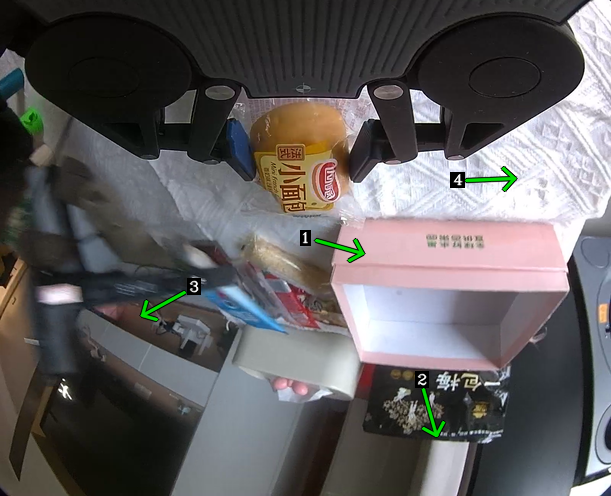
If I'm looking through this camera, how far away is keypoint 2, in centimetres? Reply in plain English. Depth: 32.5 centimetres.
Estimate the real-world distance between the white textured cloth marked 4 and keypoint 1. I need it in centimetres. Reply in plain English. Looks like 13.2 centimetres.
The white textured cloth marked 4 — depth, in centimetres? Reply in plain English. Looks like 15.8 centimetres.
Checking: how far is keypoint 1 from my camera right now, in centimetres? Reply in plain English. It's about 21.9 centimetres away.
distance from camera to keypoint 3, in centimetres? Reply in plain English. I'd estimate 196.9 centimetres.
